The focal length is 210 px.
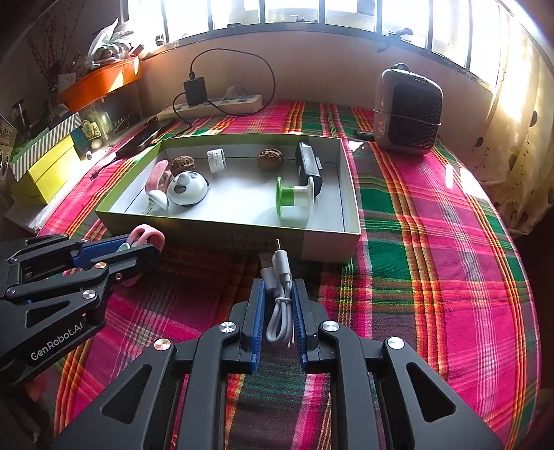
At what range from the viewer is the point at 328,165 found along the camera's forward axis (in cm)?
24.3

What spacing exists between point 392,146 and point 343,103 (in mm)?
264

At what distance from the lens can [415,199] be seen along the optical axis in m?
0.207

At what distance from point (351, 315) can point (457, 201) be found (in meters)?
0.230

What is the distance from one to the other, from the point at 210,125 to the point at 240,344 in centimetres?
39.5

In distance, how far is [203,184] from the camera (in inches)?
8.33

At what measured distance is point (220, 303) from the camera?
14.0 cm

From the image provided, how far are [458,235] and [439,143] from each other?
31.8 centimetres

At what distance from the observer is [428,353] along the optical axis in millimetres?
103

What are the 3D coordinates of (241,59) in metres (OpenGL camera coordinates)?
(-0.085, 0.433, -0.397)

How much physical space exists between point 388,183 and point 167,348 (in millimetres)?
259

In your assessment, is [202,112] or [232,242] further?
[202,112]

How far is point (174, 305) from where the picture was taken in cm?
13.8

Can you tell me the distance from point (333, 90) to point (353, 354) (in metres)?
0.551

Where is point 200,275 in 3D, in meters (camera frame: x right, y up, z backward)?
(-0.058, -0.033, -0.155)

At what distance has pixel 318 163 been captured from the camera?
0.694ft

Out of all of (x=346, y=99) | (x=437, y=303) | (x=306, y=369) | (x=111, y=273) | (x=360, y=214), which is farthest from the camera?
(x=346, y=99)

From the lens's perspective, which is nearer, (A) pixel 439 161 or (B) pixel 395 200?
(B) pixel 395 200

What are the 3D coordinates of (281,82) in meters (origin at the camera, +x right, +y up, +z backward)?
(0.015, 0.375, -0.436)

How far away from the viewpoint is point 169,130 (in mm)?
379

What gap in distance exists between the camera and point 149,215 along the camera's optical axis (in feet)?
0.480

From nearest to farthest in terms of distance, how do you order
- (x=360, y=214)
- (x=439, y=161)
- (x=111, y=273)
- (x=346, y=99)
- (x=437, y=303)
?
(x=111, y=273), (x=437, y=303), (x=360, y=214), (x=439, y=161), (x=346, y=99)

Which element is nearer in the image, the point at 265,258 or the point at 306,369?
the point at 306,369
